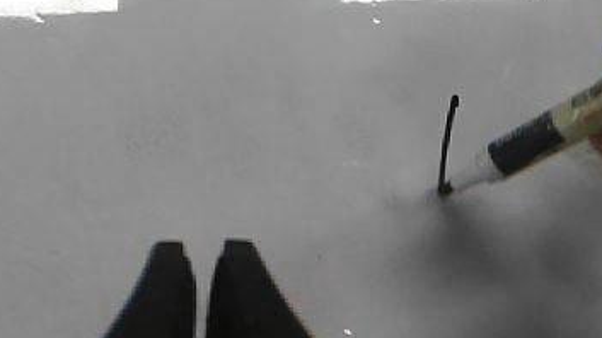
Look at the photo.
Question: Does the end effector need a leftward or rightward shift to align with the marker at (x=590, y=113)?
Answer: Right.

Question: Is the marker at (x=590, y=113) beyond where the jaws end up after a 100 mm advance along their pointing direction? (yes/no)
Answer: Yes.

